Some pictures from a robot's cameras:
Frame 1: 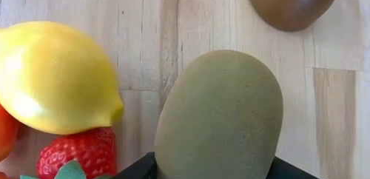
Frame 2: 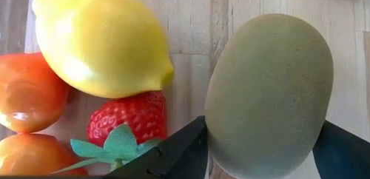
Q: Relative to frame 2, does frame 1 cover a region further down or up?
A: up
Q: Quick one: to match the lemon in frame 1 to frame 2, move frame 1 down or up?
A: up
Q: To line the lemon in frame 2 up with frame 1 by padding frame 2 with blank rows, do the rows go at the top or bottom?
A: top
